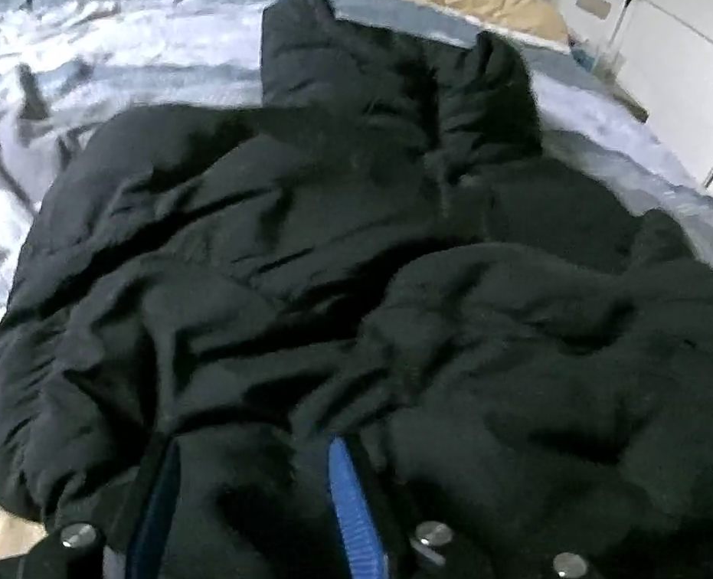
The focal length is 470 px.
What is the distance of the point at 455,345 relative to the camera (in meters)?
0.166

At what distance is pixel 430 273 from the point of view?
183mm

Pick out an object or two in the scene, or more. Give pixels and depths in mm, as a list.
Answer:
- big black padded jacket [263, 266]: 172 mm

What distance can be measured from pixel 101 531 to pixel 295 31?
0.445 metres

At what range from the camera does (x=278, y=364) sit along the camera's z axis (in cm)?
15.3

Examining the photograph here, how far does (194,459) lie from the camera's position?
5.16 inches

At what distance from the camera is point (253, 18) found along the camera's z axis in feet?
2.112

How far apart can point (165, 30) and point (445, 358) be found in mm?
621

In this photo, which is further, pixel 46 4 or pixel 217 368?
pixel 46 4

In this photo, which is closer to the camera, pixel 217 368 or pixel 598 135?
pixel 217 368

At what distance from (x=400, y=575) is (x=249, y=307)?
11.2 cm

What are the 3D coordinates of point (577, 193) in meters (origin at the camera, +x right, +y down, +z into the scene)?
(0.198, -0.085, 0.380)

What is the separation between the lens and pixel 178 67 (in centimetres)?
47.1

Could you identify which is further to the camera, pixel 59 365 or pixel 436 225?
pixel 436 225

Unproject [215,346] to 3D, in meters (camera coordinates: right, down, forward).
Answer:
(-0.047, 0.019, 0.153)

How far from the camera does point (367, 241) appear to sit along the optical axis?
185 millimetres

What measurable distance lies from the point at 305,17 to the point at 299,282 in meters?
0.349

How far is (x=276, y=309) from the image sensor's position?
16.4 centimetres
